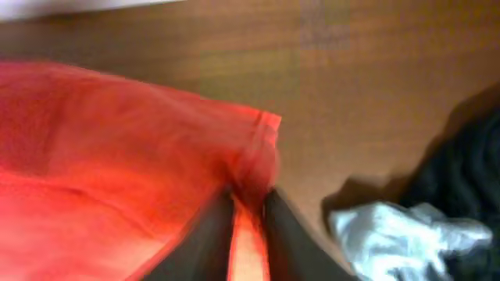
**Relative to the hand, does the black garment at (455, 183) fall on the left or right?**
Should be right.

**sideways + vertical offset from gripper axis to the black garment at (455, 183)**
The gripper should go 0.290 m to the right and 0.130 m down.

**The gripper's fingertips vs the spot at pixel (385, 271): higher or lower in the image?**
The gripper's fingertips are higher in the image.

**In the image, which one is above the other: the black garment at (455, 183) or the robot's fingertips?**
In the image, the black garment at (455, 183) is above the robot's fingertips.

